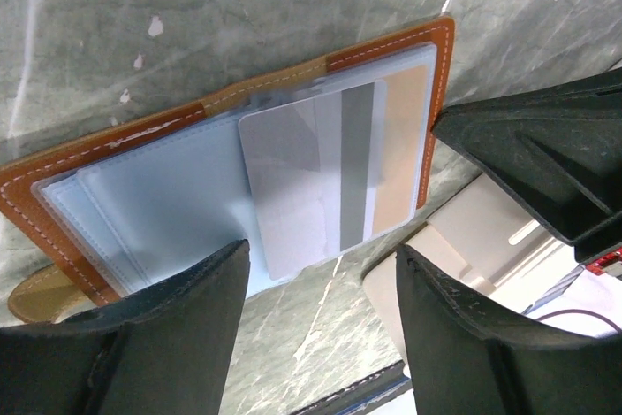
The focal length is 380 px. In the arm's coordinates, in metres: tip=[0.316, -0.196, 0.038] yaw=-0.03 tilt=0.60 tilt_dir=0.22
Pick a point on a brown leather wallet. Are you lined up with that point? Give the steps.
Brown leather wallet: pixel (6, 182)
Going straight down, the gripper lands at: (298, 221)
Gap right in the image ≈ -0.080 m
Gap up in the image ≈ 0.051 m
Image right, in the arm's axes = (cos(yaw), sin(yaw)) = (cos(-0.03), sin(-0.03)) = (1.000, -0.030)
Image up, in the arm's axes = (-sin(yaw), cos(yaw)) = (0.030, 1.000)
Move = gap right * image right + gap up * image up = -0.080 * (1.000, -0.030) + 0.051 * (0.030, 1.000) = (-0.078, 0.053) m
Goal = tip + move = (0.316, -0.196) + (-0.078, 0.053) = (0.238, -0.143) m
Length of the move = sqrt((-0.078)^2 + 0.053^2) = 0.094 m
Lined up (within 0.02 m)? 0.094 >= 0.02, so no
